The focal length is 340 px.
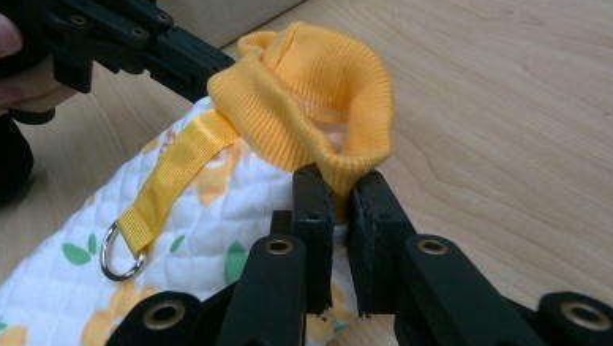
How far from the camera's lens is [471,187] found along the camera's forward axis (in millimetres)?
181

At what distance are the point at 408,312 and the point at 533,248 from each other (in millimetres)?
118

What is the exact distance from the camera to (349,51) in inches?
4.60

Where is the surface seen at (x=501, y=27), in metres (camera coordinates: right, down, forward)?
(0.146, -0.109, 0.256)

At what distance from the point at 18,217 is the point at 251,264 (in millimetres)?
260

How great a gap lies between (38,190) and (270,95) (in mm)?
234

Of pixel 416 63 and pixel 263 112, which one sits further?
pixel 416 63

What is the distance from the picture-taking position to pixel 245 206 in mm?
102

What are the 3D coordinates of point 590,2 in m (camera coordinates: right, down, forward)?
(0.210, -0.126, 0.253)

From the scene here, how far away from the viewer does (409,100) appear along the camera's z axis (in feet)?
0.753

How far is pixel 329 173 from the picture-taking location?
0.312ft

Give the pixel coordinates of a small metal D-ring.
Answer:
(119, 255)

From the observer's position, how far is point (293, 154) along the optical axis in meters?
0.107

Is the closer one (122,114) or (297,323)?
(297,323)

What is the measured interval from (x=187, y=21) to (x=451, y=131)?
0.226 m

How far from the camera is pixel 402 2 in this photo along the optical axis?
306 millimetres

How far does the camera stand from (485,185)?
0.180 metres

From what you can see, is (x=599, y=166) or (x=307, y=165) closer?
(x=307, y=165)
